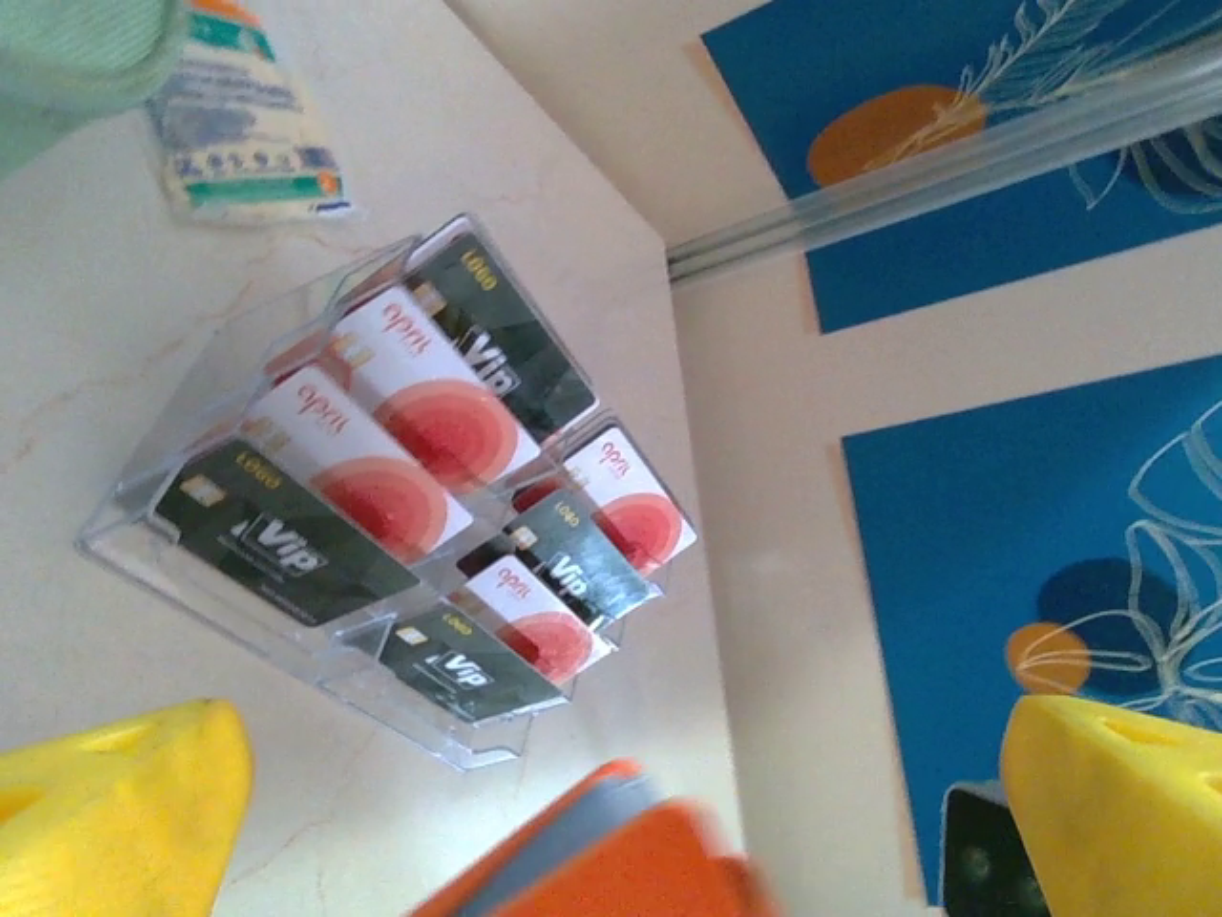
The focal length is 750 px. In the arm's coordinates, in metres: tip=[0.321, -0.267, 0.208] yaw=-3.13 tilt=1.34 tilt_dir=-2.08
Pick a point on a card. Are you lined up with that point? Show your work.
Card: pixel (243, 516)
Going straight down, the gripper lands: left of the picture
Error right in the picture ≈ 0.050 m
Error up in the picture ≈ 0.091 m
Picture right, in the arm's axes = (cos(yaw), sin(yaw)) = (cos(-3.13), sin(-3.13)) = (-1.000, -0.012)
Picture up, in the arm's axes = (-sin(yaw), cos(yaw)) = (0.012, -1.000)
Move = error right × picture right + error up × picture up = 0.050 × (-1.000, -0.012) + 0.091 × (0.012, -1.000) = (-0.049, -0.092) m
New position = tip + move = (0.321, -0.267) + (-0.049, -0.092) = (0.272, -0.359) m
Distance to move = √((-0.049)² + (-0.092)²) = 0.104 m
Lined up (within 0.02 m)? 0.104 ≥ 0.02, so no
